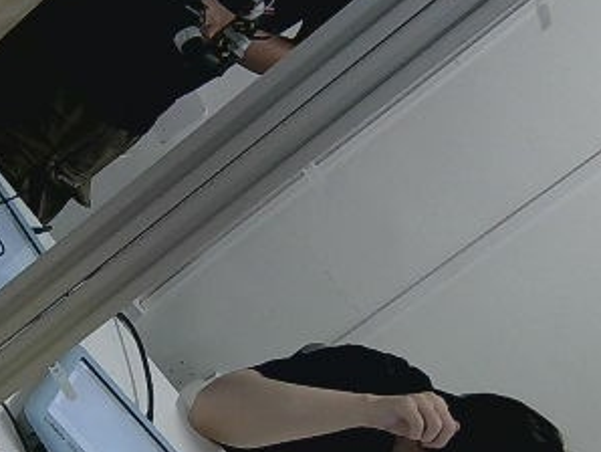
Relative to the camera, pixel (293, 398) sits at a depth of 1.30 meters.
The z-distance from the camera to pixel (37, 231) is 1.24 meters.
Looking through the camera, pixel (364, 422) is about 1.29 meters away.
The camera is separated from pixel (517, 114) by 2.48 meters.
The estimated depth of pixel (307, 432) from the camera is 1.31 meters.
